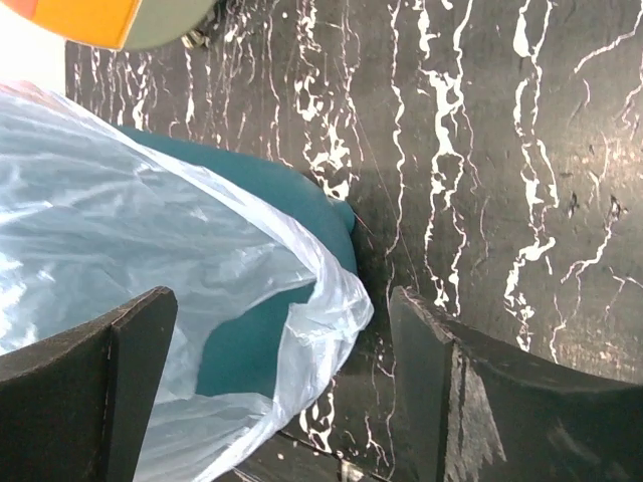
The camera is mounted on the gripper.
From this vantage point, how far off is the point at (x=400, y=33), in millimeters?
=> 343 millimeters
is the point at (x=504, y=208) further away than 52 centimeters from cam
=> no
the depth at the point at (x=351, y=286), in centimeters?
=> 22.4 centimeters
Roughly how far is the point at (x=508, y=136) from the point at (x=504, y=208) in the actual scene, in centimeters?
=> 4.8 centimeters
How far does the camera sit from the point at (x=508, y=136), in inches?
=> 11.6 inches
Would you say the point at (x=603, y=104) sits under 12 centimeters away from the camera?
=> no
